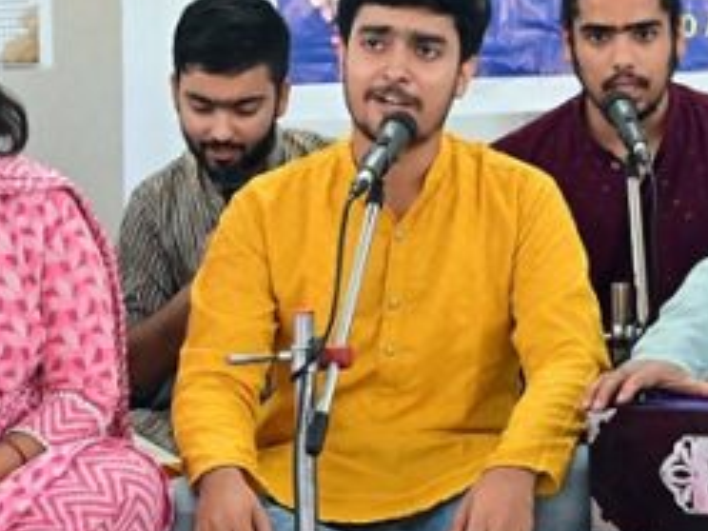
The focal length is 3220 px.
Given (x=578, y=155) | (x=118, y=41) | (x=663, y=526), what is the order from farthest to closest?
(x=118, y=41) → (x=578, y=155) → (x=663, y=526)

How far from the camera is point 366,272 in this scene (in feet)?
18.1

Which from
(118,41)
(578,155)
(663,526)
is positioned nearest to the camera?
(663,526)

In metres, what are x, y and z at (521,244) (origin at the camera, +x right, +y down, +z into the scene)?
(0.28, -0.04, 5.50)

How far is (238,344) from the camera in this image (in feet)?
18.0

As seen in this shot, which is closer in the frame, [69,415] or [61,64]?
[69,415]

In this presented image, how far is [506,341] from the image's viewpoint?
5554 mm

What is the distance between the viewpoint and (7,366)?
5.41m

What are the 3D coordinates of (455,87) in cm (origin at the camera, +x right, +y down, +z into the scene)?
(17, -30, 552)

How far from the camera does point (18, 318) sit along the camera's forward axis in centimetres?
542

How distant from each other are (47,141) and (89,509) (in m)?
3.94

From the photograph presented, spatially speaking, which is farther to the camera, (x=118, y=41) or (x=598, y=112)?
(x=118, y=41)

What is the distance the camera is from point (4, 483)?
209 inches

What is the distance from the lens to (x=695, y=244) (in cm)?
611

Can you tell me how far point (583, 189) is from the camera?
20.2 feet

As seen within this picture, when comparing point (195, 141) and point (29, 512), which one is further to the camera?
point (195, 141)

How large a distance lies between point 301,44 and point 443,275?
6.40 ft

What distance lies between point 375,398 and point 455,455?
0.55 ft

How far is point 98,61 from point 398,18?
367cm

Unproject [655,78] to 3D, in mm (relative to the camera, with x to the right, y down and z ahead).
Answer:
(573, -356, 6181)

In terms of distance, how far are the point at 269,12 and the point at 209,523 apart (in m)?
1.55

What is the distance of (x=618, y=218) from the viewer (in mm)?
6111

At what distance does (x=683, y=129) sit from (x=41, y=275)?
1.39 m
